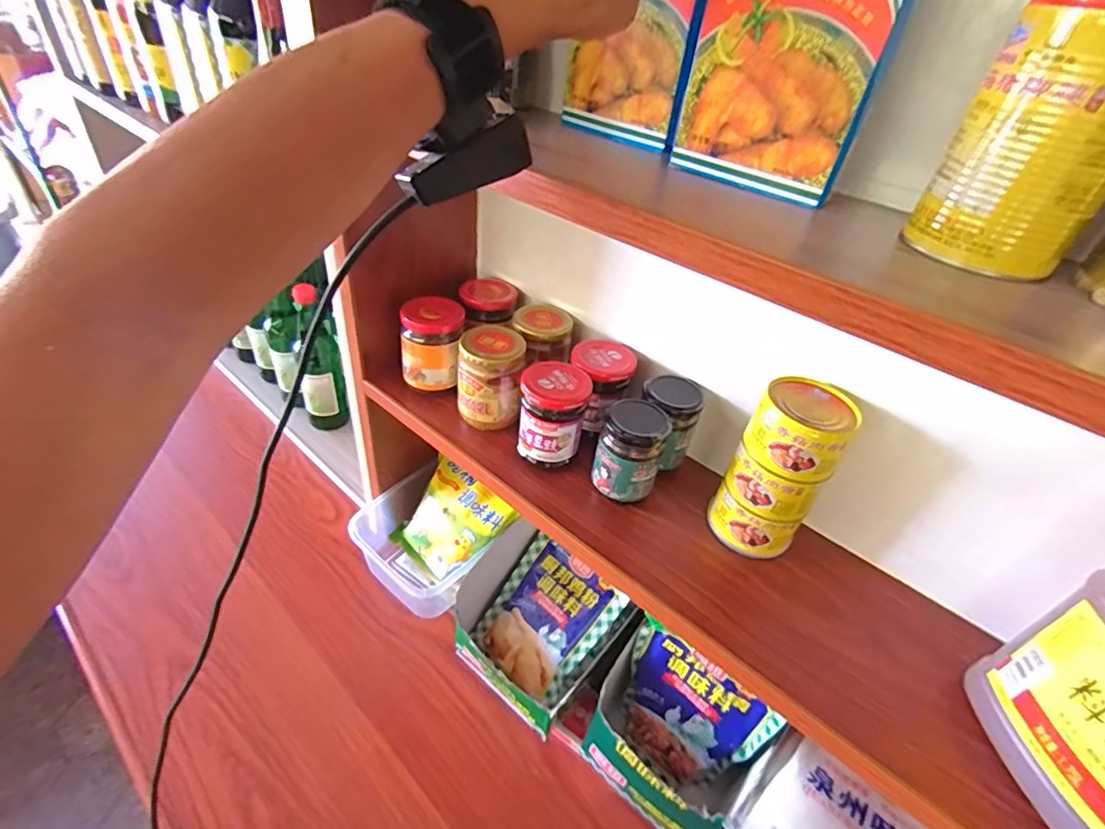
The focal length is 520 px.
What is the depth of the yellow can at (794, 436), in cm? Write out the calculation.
Edge pixels: (826, 383), (777, 475)
True span ≈ 8.2 cm
Span in pixels = sqrt((826 - 777)^2 + (475 - 383)^2) = 104 px
Depth = focal length * true span / span in pixels = 520 * 8.2 / 104 = 41.0 cm
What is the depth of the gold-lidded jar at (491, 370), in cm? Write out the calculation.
Edge pixels: (493, 324), (488, 430)
True span ≈ 10.9 cm
Span in pixels = sqrt((493 - 488)^2 + (430 - 324)^2) = 106 px
Depth = focal length * true span / span in pixels = 520 * 10.9 / 106 = 53.5 cm
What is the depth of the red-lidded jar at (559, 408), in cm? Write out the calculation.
Edge pixels: (554, 361), (554, 468)
True span ≈ 10.4 cm
Span in pixels = 468 - 361 = 107 px
Depth = focal length * true span / span in pixels = 520 * 10.4 / 107 = 50.5 cm
